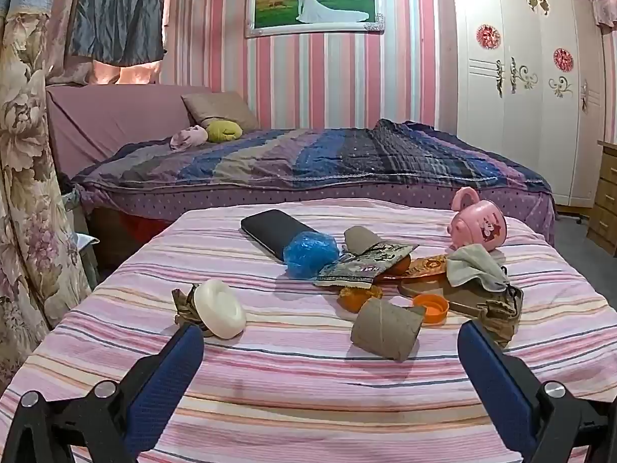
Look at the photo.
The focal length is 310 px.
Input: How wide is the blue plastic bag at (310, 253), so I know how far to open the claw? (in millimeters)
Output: I'd say 71 millimeters.
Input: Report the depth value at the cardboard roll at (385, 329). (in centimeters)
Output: 25 centimeters.
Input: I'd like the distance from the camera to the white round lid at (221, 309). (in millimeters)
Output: I'd estimate 274 millimeters.
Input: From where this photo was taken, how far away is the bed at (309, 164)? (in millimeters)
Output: The depth is 1073 millimeters.
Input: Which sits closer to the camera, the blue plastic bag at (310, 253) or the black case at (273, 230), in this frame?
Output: I'd say the blue plastic bag.
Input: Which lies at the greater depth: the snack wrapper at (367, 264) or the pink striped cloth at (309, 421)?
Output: It's the snack wrapper.
